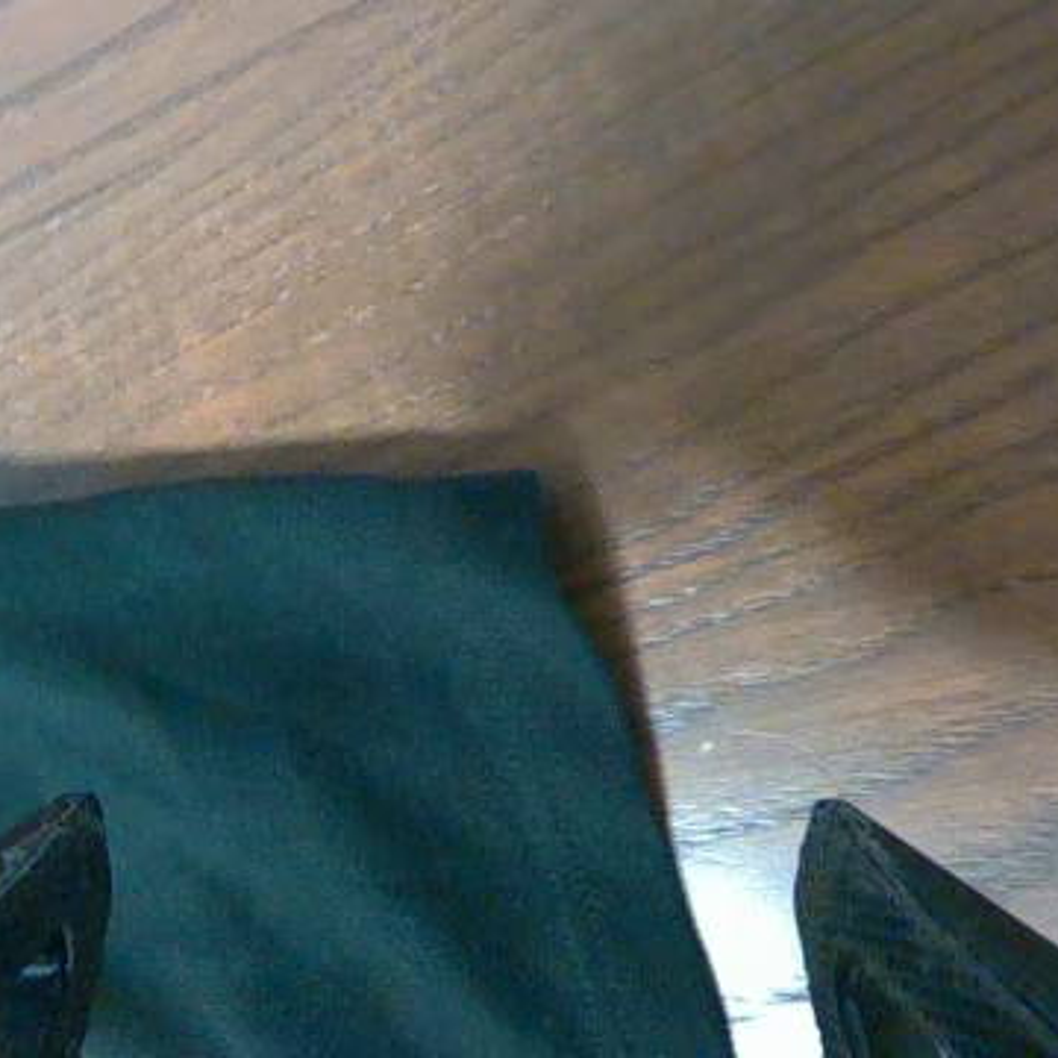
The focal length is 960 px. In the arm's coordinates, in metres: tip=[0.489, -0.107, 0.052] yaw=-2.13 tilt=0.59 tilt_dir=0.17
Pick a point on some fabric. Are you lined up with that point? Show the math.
Fabric: pixel (280, 659)
Where the gripper would land: (606, 749)
Error right in the picture: about -0.059 m
Error up in the picture: about 0.010 m
Picture right, in the arm's axes = (cos(yaw), sin(yaw)) = (cos(-2.13), sin(-2.13)) = (-0.531, -0.848)
Picture up, in the arm's axes = (-sin(yaw), cos(yaw)) = (0.848, -0.531)
Move = error right * picture right + error up * picture up = -0.059 * (-0.531, -0.848) + 0.010 * (0.848, -0.531) = (0.040, 0.045) m
Goal = tip + move = (0.489, -0.107) + (0.040, 0.045) = (0.529, -0.062) m
Distance to move = sqrt(0.040^2 + 0.045^2) = 0.060 m
Lined up (within 0.02 m)? 0.060 >= 0.02, so no
